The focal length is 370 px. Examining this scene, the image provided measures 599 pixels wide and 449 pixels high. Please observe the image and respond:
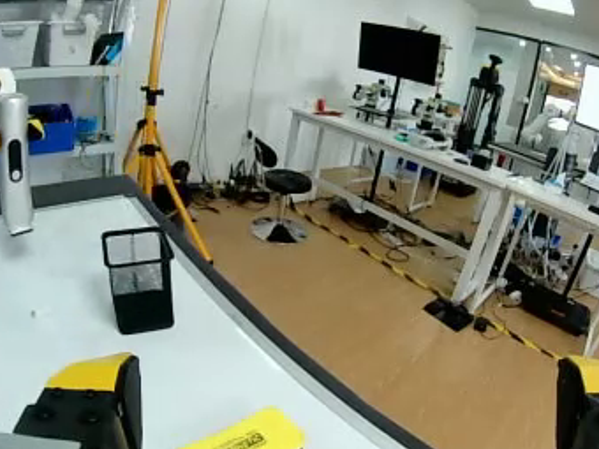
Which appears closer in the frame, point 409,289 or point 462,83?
point 409,289

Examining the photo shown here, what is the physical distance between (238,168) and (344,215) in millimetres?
965

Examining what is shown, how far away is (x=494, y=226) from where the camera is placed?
1673 mm

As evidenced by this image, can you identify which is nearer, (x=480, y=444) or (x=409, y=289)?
(x=480, y=444)

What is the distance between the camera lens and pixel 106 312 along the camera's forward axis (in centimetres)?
41.8

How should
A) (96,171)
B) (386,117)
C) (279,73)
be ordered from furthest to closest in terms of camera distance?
(279,73) → (386,117) → (96,171)

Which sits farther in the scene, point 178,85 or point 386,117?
point 386,117

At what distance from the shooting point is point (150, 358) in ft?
1.212

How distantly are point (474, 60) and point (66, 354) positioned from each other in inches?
248.50

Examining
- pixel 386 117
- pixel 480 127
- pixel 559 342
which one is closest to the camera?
pixel 559 342

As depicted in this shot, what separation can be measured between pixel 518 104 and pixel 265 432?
5979mm

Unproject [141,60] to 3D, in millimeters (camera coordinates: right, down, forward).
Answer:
(-1099, -1071, 2174)

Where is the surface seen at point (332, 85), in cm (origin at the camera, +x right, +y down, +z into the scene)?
(29.5, -134.7, 341.5)

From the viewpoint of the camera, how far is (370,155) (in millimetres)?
4136

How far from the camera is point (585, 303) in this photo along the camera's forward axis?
195.6cm

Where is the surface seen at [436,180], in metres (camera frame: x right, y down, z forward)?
(1.345, -0.432, 3.478)

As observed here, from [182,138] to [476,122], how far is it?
3.090m

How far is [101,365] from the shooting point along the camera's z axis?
0.323 feet

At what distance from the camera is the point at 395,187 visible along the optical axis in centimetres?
352.2

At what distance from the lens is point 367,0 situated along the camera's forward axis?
3243 mm

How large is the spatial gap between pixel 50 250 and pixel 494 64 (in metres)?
4.379

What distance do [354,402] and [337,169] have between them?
3.671 metres

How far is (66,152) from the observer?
5.256 feet
